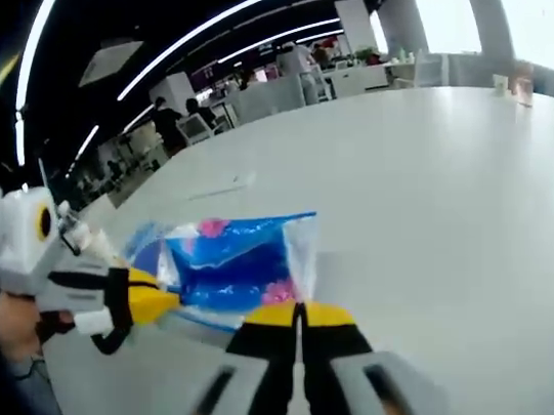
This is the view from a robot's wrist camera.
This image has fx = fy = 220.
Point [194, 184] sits 51.2 cm from the camera.
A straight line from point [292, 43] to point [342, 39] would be 312.7 cm long.
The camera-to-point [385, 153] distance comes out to 30.1 cm.
